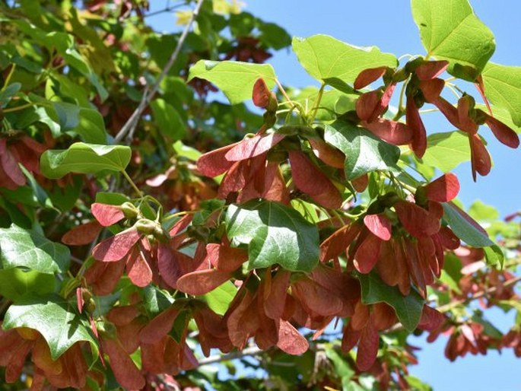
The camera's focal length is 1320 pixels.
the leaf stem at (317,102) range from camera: 58.1 centimeters
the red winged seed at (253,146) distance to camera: 54.1 centimeters
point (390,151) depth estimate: 54.7 centimeters
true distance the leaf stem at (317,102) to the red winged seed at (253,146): 5.3 centimeters
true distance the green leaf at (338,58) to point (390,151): 5.1 centimeters
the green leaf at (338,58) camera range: 57.0 centimeters
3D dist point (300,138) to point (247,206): 3.7 centimeters
